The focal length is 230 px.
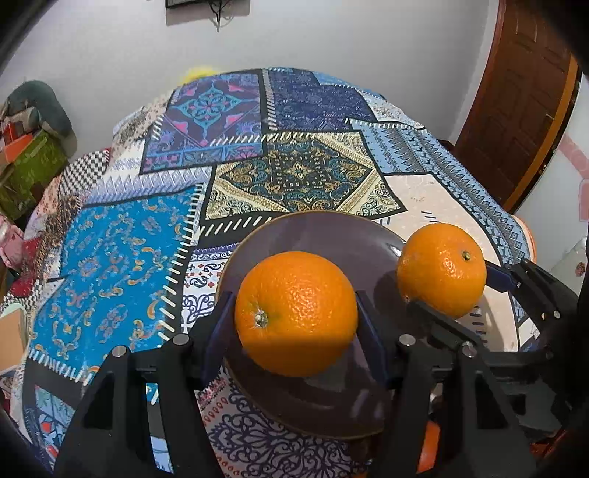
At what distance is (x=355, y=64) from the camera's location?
40.73 inches

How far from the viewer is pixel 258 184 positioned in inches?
10.67

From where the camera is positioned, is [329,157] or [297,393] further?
[329,157]

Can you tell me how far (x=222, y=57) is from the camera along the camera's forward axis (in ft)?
2.74

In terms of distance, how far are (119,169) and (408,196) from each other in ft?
1.42

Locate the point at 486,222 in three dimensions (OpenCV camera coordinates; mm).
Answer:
(247, -20, 215)

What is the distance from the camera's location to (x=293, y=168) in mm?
301

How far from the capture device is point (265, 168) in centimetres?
29.0

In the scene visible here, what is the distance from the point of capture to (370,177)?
0.989ft

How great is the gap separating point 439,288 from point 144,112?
587 millimetres

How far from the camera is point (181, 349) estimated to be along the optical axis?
0.07 metres

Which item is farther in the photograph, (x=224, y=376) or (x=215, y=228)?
(x=215, y=228)

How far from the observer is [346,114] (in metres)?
0.36

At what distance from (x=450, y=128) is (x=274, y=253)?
230.9cm

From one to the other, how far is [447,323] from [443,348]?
1.4 cm

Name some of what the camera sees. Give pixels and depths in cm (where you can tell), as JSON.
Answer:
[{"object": "patchwork bedspread", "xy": [295, 177], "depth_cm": 28.8}, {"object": "wooden door", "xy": [523, 99]}, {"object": "dark purple plate", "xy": [324, 235], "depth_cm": 20.4}]

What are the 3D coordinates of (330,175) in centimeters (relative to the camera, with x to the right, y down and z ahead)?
(4.6, -8.4, 29.4)

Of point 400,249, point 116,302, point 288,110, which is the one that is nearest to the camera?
point 116,302
